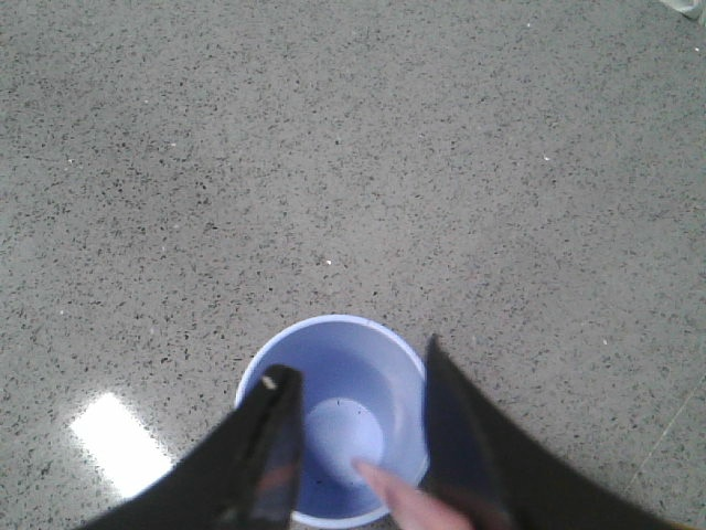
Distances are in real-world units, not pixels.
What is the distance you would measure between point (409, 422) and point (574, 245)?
19.5 cm

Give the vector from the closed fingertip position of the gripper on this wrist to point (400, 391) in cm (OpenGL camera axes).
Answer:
(2.0, -3.1, -12.9)

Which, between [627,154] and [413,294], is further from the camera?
[627,154]

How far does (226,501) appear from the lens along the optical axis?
0.067 meters

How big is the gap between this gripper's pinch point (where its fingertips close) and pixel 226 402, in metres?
0.218

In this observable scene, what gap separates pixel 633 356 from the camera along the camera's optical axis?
0.330 meters

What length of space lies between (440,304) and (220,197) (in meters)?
0.165

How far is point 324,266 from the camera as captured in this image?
0.352 m

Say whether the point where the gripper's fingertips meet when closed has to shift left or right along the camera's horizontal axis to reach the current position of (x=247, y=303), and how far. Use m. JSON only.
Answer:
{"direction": "left", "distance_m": 0.067}

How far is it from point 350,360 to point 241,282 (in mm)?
117

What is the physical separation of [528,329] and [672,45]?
281mm

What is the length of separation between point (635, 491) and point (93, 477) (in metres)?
0.294

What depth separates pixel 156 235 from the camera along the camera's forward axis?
0.360 metres

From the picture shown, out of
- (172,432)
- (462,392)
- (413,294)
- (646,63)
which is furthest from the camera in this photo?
(646,63)

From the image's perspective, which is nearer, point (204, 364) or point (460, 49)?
point (204, 364)

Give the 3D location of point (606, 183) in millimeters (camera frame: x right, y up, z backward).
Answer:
(180, 48, -383)

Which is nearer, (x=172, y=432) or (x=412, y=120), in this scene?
(x=172, y=432)

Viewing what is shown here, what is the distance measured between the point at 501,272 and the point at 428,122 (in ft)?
0.419

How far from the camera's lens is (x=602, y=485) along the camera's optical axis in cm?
29.9

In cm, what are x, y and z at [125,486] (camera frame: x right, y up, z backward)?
(-12.0, -12.6, -29.5)

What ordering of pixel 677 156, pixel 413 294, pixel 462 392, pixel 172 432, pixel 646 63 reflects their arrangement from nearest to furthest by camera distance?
pixel 462 392, pixel 172 432, pixel 413 294, pixel 677 156, pixel 646 63

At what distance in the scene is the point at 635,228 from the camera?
0.369 m

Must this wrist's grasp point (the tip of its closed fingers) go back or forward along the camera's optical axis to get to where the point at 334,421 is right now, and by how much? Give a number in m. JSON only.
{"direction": "forward", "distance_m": 0.193}

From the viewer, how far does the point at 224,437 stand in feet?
0.273

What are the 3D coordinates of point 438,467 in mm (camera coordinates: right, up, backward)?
(16, -38, -97)

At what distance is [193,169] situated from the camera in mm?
383

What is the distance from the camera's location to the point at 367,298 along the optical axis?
34.3cm
